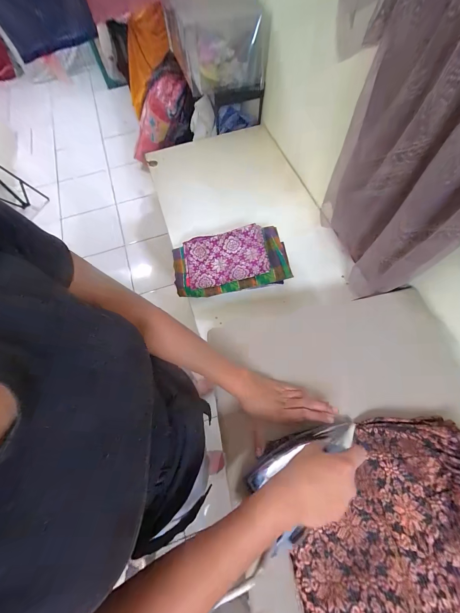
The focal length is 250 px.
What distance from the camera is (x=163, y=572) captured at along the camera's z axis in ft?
0.794

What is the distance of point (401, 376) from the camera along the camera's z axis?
45.9 cm

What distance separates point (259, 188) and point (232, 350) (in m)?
0.861

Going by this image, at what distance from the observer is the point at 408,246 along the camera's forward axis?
0.486 m

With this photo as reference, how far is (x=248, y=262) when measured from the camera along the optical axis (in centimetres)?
63.2

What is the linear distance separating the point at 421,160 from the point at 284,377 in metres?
0.456

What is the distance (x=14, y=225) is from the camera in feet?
0.695

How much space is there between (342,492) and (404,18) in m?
0.637

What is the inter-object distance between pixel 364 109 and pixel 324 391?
558 millimetres

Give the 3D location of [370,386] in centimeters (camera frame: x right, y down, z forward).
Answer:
(26.9, 15.3, 47.2)

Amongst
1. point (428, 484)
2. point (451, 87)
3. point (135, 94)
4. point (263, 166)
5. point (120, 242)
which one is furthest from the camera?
point (135, 94)

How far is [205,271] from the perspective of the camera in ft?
2.098

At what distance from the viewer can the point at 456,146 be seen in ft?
1.136

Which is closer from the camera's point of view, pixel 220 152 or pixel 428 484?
pixel 428 484

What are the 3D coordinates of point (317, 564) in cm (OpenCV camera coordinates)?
(12.8, 37.5, 35.9)

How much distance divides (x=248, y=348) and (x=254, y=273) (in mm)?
209

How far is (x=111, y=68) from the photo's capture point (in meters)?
2.001

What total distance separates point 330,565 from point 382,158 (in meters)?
0.704

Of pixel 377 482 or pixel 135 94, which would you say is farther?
pixel 135 94

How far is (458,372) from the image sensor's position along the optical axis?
0.419 metres

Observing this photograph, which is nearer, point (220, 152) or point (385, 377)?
point (385, 377)

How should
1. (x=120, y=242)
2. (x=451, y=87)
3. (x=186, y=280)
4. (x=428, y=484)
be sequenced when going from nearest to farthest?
1. (x=451, y=87)
2. (x=428, y=484)
3. (x=186, y=280)
4. (x=120, y=242)

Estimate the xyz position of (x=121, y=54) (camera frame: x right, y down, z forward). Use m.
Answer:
(-0.795, -1.856, 1.818)
